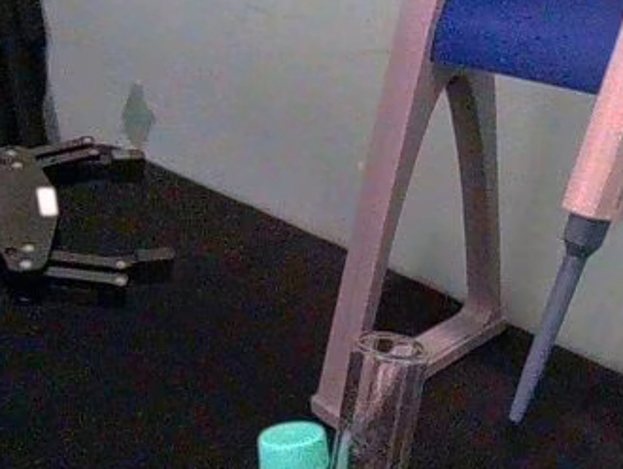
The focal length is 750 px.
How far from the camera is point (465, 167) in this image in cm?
44.6

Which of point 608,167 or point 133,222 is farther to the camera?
point 133,222

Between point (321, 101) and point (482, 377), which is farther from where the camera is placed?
point (321, 101)

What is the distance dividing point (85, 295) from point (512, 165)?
29.2cm

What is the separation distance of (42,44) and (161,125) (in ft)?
0.818

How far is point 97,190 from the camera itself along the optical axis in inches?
29.81

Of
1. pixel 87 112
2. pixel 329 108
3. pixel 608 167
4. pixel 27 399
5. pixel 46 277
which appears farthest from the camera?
pixel 87 112

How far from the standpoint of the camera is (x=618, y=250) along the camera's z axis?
0.458 m

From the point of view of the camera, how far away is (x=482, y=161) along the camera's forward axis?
43.6 cm

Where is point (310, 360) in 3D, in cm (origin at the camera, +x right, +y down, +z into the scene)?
(0.0, 8.2, 48.2)

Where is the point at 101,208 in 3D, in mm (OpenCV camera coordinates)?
(-198, -23, 710)

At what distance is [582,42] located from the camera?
0.314 meters

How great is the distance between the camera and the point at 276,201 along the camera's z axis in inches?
27.67

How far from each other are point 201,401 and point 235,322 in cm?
9.5

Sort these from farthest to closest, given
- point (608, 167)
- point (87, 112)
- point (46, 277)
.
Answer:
point (87, 112), point (46, 277), point (608, 167)

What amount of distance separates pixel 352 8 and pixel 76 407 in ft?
1.132

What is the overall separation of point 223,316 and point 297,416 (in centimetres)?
12.4

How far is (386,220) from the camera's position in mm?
383

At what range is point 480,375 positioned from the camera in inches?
18.51

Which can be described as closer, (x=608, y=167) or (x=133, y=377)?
(x=608, y=167)

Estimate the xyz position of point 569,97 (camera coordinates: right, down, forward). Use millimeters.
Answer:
(159, -84, 456)

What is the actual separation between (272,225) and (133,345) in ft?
0.729

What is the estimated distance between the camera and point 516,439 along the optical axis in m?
0.411
